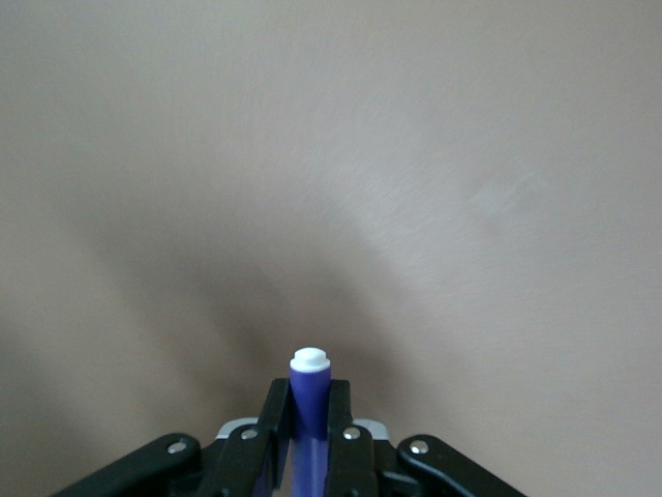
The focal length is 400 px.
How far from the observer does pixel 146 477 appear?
0.320 ft

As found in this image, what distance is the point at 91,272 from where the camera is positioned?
0.195 meters

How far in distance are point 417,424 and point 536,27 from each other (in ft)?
0.631

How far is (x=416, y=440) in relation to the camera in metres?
0.111

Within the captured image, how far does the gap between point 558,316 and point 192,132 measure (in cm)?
19.3

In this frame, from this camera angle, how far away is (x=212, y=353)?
0.193 meters

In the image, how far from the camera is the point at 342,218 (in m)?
0.189

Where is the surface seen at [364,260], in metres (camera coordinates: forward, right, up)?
(0.189, 0.014, -0.003)

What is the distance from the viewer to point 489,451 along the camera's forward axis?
0.617ft

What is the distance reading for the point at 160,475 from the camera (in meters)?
0.100

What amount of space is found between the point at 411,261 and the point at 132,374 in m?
0.146

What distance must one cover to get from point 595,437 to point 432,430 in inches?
2.96

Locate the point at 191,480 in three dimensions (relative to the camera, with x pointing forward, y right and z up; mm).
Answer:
(106, -38, -61)

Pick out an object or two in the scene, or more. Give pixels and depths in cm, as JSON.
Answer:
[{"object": "pen", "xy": [309, 379], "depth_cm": 14.4}]

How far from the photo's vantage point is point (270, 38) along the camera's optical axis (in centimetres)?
18.8
